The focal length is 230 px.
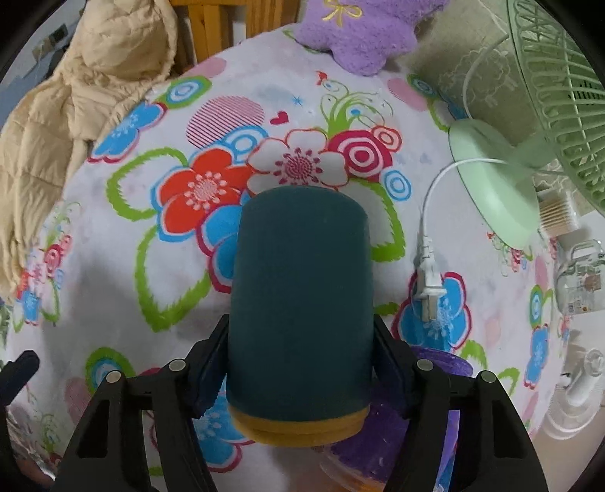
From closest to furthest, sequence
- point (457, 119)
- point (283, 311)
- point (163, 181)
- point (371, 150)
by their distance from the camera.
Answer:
1. point (283, 311)
2. point (163, 181)
3. point (371, 150)
4. point (457, 119)

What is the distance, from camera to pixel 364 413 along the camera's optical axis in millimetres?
80

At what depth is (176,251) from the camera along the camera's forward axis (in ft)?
0.43

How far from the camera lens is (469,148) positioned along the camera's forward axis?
0.17 metres

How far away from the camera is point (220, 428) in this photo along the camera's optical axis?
0.11 m

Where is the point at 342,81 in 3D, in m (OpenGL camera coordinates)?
(0.043, 0.181, -0.186)

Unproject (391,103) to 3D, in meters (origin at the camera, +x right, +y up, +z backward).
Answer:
(0.095, 0.162, -0.189)

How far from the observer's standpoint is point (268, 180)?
0.15m

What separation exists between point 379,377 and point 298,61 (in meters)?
0.28

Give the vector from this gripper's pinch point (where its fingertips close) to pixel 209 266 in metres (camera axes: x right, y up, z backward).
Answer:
(-0.056, 0.032, -0.004)

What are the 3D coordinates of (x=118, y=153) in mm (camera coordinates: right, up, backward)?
(-154, 89, -137)

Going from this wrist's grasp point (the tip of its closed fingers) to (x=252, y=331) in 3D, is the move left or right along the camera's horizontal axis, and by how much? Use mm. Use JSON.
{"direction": "left", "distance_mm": 19}

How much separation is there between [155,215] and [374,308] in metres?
0.16

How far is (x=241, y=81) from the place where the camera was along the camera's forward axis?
16.8 centimetres

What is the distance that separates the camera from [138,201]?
13.3cm

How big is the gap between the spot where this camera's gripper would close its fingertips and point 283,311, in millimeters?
51

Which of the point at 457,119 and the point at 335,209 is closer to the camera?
the point at 335,209

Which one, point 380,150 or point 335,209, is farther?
point 380,150

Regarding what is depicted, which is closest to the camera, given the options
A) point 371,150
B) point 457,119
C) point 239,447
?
point 239,447

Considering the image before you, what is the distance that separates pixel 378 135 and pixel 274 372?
7.62 inches

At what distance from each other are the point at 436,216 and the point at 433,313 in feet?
0.28

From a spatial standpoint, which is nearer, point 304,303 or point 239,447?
point 304,303

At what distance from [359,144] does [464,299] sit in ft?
0.50

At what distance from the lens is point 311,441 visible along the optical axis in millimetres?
69

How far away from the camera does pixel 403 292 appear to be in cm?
14.7

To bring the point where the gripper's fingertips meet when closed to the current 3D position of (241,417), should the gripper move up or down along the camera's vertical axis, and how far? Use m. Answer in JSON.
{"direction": "down", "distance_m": 0.027}
